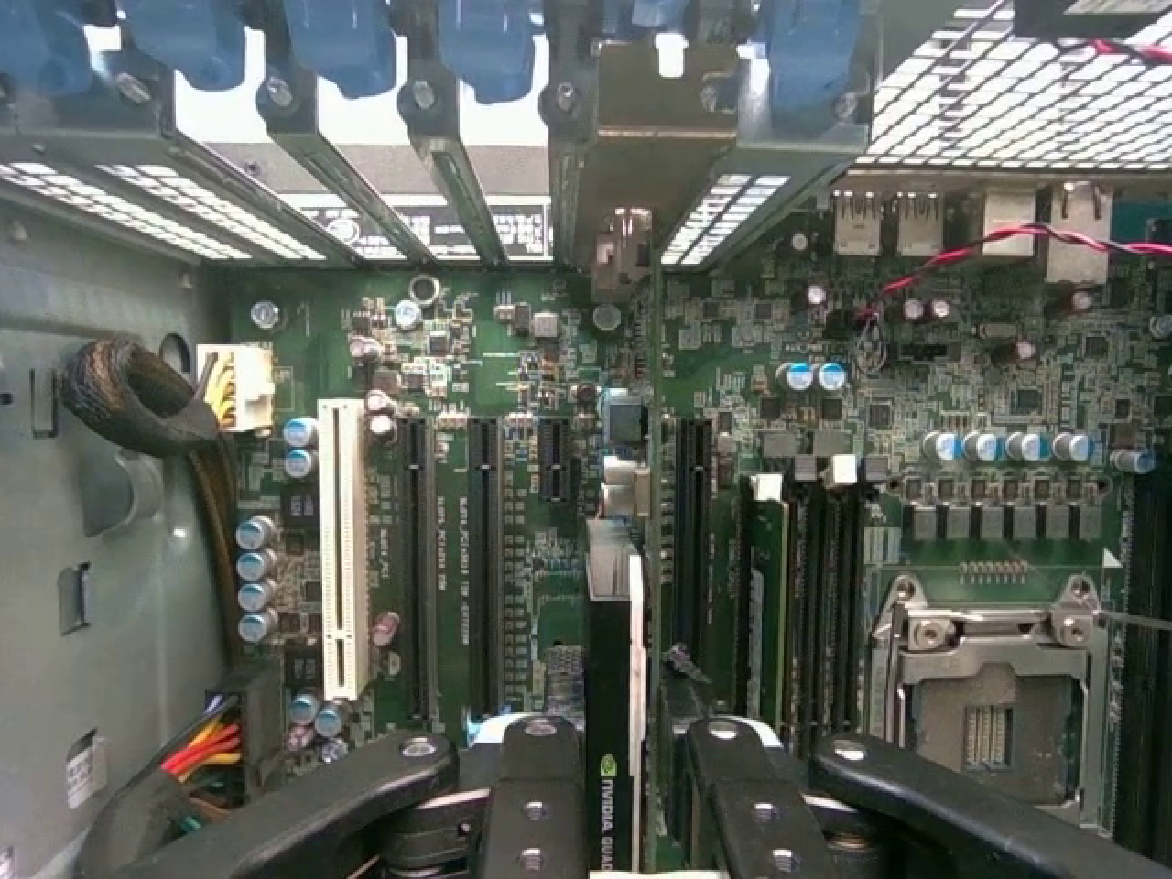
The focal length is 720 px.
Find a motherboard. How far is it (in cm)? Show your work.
Position in the image: (872, 508)
Edge pixels: (243, 468), (1130, 535)
Apparent span = √((1130 − 243)² + (535 − 468)²) = 890 px
Real span ≈ 27.3 cm
Distance from the camera = focal length × real span ÷ apparent span = 720 × 27.3 ÷ 890 = 22.1 cm
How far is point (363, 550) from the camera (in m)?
0.212
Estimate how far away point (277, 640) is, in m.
0.215
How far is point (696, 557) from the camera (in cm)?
21.7
